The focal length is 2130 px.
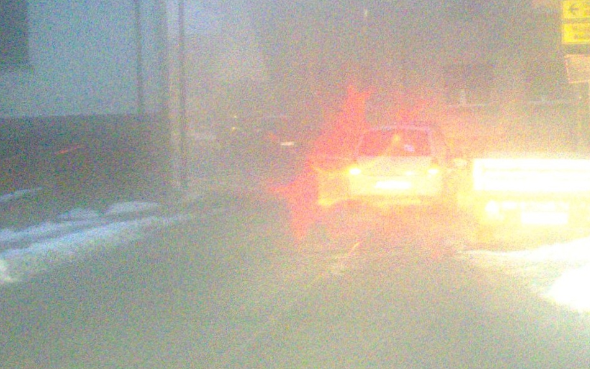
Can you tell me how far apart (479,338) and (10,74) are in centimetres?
2167

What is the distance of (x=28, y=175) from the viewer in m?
27.4

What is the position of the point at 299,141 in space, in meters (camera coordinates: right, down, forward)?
(0.16, -1.52, 75.15)

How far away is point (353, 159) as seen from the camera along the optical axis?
3373 centimetres

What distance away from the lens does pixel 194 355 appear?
13500mm

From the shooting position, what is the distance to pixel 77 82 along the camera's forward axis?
3524 cm

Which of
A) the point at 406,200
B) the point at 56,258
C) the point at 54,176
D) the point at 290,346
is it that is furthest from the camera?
the point at 406,200

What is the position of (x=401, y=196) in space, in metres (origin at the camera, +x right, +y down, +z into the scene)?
(1.68, 0.19, 33.54)

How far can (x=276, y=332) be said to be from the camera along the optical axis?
14.9 meters

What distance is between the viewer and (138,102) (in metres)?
35.3

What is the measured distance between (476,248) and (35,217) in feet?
19.9

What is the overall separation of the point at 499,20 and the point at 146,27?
14425mm

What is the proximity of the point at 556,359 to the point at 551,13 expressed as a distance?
3512 centimetres

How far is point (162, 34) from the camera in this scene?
1387 inches

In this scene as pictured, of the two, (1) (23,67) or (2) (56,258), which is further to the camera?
(1) (23,67)

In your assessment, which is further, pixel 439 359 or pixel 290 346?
pixel 290 346

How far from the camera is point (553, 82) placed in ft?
157

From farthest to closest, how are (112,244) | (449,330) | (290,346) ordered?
(112,244), (449,330), (290,346)

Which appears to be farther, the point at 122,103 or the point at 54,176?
the point at 122,103

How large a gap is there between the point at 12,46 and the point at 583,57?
22485 mm

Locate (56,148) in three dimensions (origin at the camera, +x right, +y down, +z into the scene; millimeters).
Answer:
(-3224, -480, 28969)

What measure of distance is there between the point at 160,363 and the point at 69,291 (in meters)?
5.30

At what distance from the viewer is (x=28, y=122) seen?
115 feet
